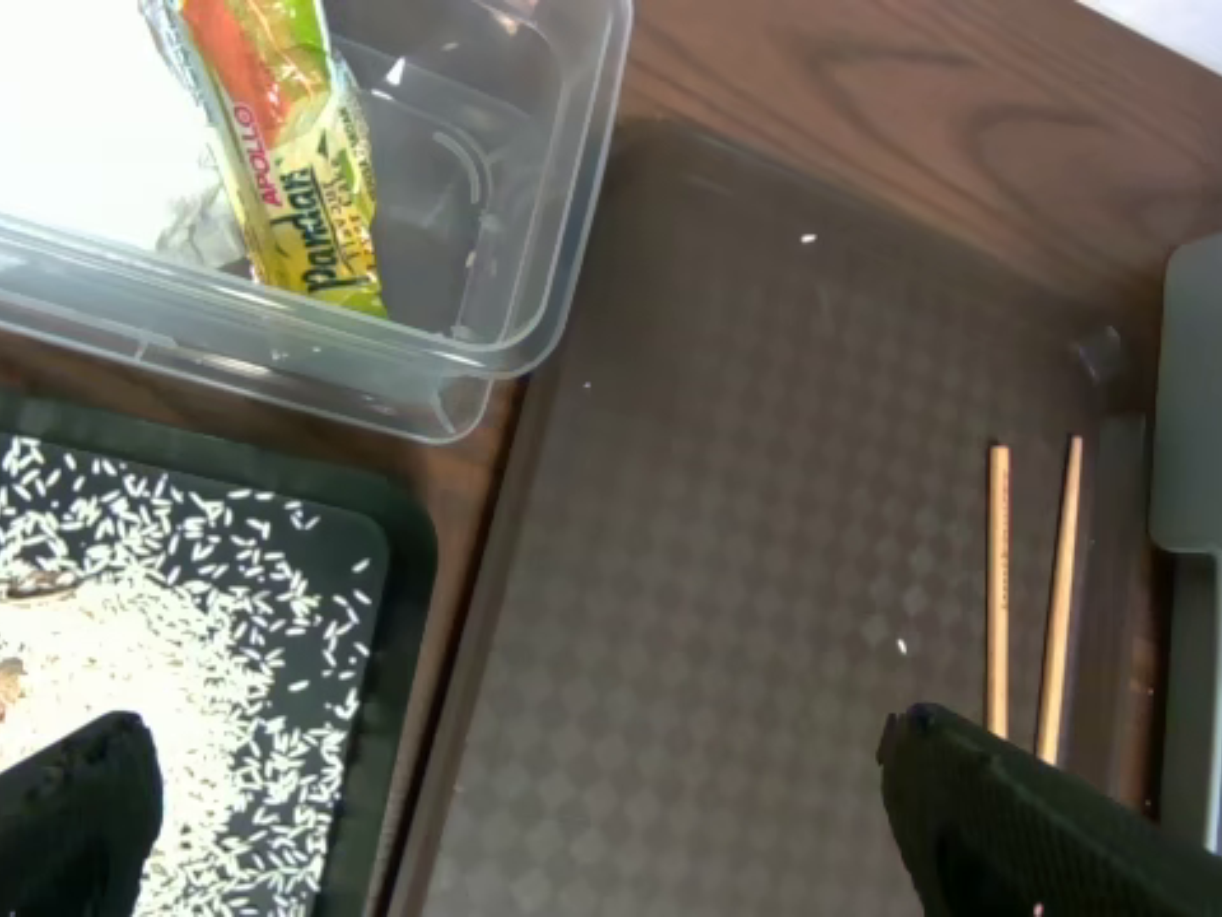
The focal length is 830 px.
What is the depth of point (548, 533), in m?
0.32
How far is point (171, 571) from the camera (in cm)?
27.6
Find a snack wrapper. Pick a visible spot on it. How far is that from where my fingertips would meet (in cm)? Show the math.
Where the fingertips would meet: pixel (508, 752), depth ≈ 9.5 cm
Snack wrapper: pixel (245, 49), depth ≈ 25.6 cm
Forward = object depth - fingertip depth = 25.6 - 9.5 = 16.1 cm
Right of the fingertips ≈ -8.3 cm
Down from the fingertips ≈ -16.1 cm
Straight-line distance = √(forward² + right² + down²) = √(16.1² + (-8.3)² + (-16.1)²) = 24.2 cm
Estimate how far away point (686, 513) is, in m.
0.33
